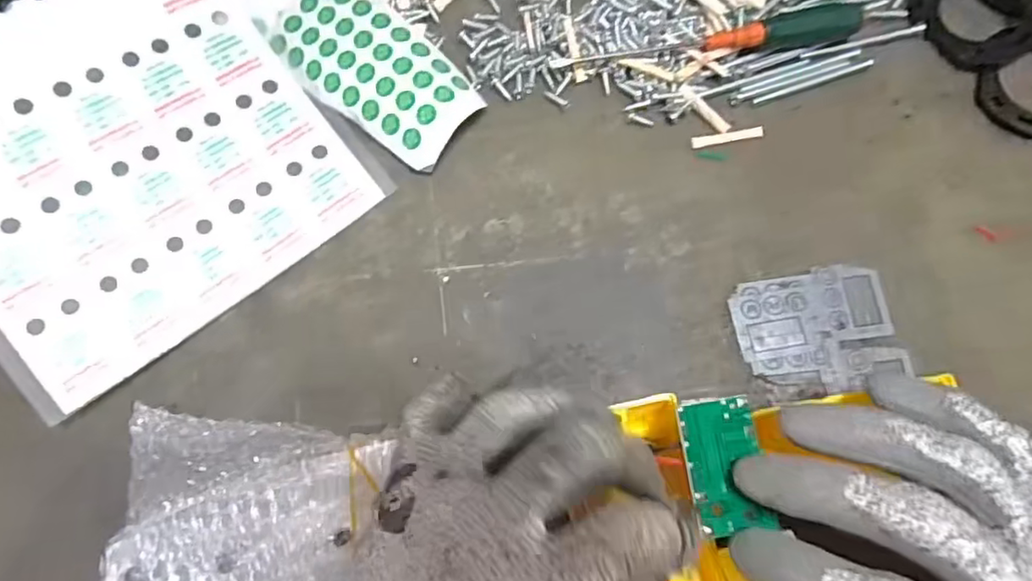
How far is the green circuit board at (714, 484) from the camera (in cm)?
21.8
